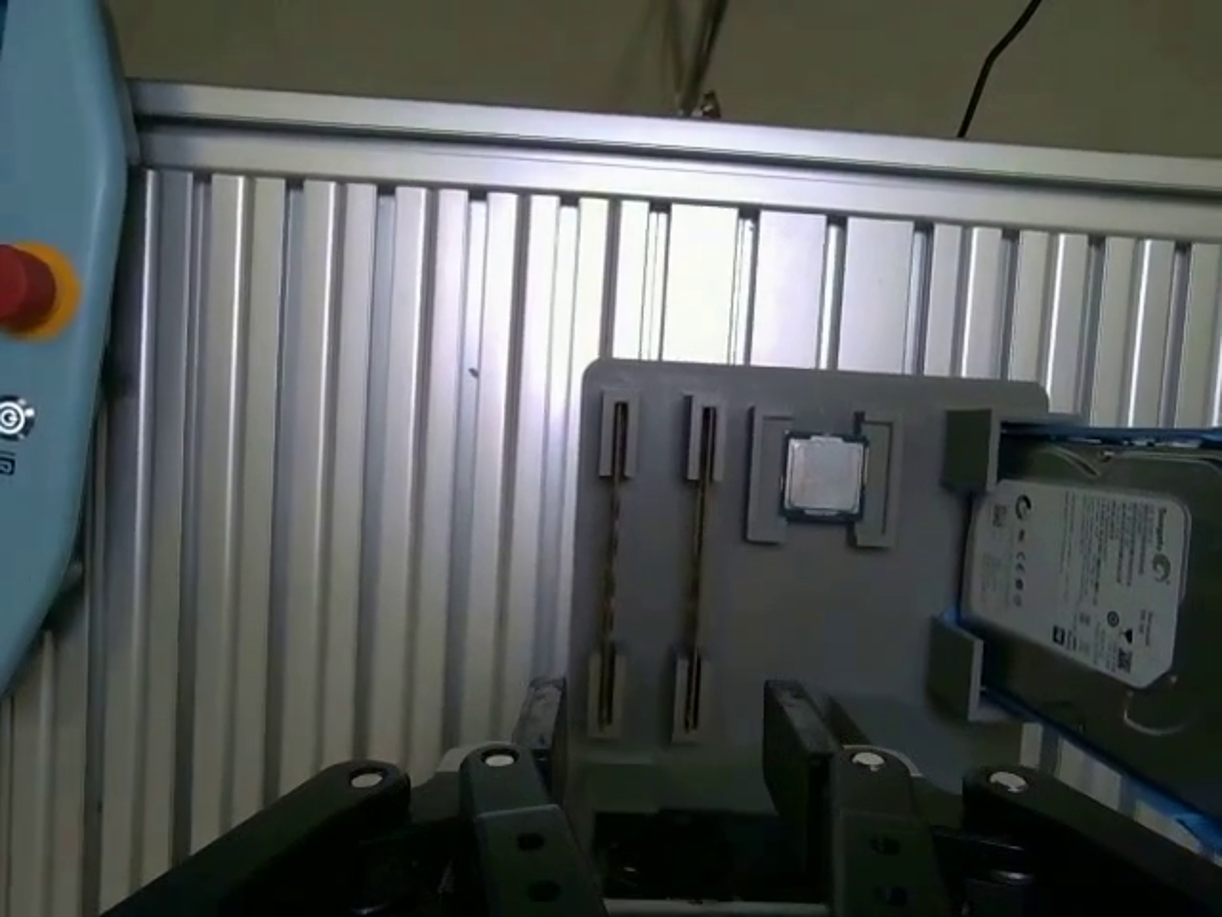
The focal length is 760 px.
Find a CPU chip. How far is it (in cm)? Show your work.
Position in the image: (825, 476)
Edges: (819, 519), (828, 435)
Size in pixels = sqrt((828 - 819)^2 + (519 - 435)^2) = 84 px
Real size: about 3.6 cm
Depth = focal length * real size / size in pixels = 760 * 3.6 / 84 = 32.6 cm
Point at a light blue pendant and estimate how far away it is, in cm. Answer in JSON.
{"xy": [48, 383], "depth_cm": 28.7}
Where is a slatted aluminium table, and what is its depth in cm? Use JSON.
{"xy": [346, 480], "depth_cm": 33.2}
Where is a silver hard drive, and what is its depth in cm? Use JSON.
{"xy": [1089, 575], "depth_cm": 25.2}
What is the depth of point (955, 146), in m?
0.331
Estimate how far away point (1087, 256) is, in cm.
33.6
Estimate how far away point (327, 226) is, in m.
0.326
